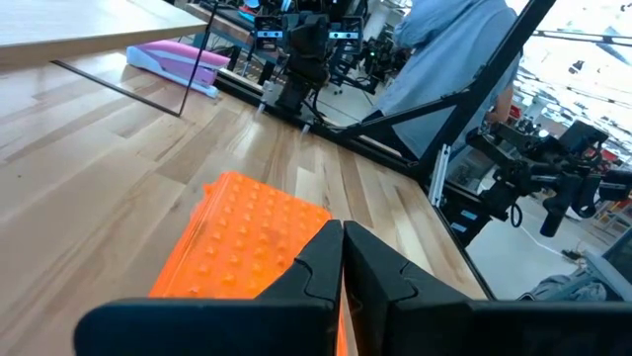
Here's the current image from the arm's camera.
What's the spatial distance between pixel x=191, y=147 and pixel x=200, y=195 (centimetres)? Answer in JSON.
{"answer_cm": 10.8}
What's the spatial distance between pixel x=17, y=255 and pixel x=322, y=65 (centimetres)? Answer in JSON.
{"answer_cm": 58.8}
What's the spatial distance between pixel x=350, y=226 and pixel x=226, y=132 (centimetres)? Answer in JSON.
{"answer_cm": 48.1}
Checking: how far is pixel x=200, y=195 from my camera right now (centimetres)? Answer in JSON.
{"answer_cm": 36.8}
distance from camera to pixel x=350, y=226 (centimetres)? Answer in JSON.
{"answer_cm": 10.0}
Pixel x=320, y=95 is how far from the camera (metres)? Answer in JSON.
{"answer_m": 0.874}
